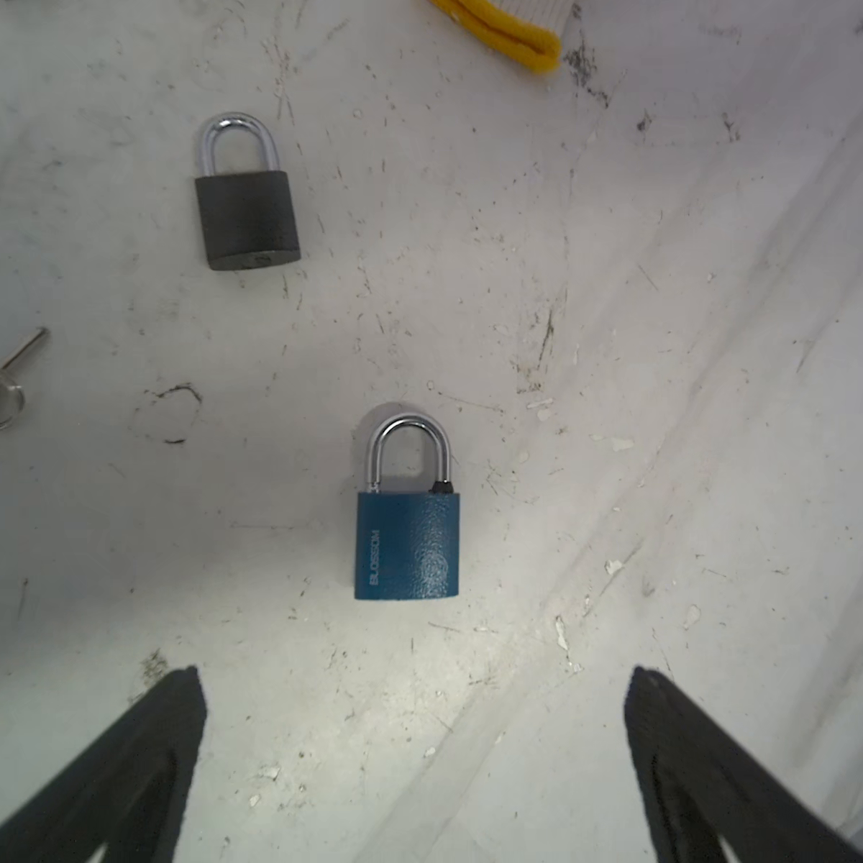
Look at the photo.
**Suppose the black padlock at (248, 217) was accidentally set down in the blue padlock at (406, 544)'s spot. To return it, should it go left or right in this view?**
left

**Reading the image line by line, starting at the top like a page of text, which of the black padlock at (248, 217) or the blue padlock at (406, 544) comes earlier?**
the black padlock

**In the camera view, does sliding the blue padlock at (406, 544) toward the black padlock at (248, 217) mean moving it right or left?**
left

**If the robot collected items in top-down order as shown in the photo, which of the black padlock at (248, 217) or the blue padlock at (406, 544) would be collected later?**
the blue padlock

